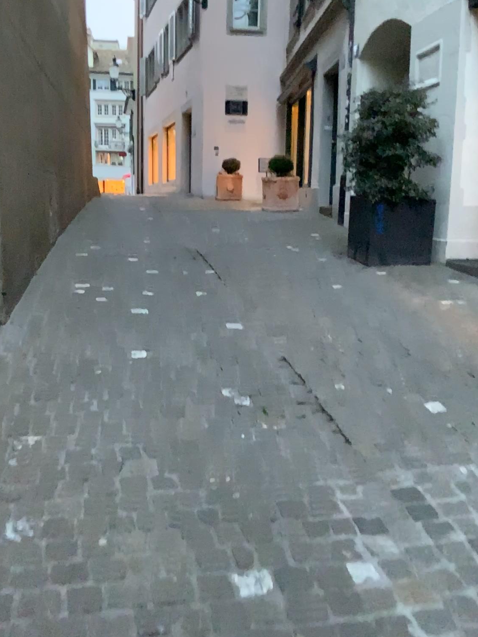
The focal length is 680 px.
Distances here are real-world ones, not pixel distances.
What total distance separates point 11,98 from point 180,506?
3.09m

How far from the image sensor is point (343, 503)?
2.30 metres

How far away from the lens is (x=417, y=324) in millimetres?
4283

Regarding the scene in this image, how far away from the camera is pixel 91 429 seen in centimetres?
268

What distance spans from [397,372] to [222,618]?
2.02 m

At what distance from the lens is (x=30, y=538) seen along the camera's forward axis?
1980mm

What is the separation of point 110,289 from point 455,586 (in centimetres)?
346

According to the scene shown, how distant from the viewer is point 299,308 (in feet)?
15.3

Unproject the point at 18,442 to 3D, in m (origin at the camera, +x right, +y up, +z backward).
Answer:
(-0.82, -0.46, -2.53)

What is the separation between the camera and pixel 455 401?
3.14 metres

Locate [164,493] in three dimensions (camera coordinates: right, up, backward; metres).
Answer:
(-0.24, -0.58, -2.27)

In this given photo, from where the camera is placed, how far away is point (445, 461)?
2600 millimetres

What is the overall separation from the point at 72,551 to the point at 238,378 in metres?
1.55

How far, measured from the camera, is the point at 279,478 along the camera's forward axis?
8.02 feet

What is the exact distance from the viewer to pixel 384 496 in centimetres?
235

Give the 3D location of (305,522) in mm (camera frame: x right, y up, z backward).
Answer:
(211, -648, -2178)

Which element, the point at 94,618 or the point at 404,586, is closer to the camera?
the point at 94,618

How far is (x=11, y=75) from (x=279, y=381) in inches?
102

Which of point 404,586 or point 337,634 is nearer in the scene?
point 337,634

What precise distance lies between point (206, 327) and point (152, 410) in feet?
4.25
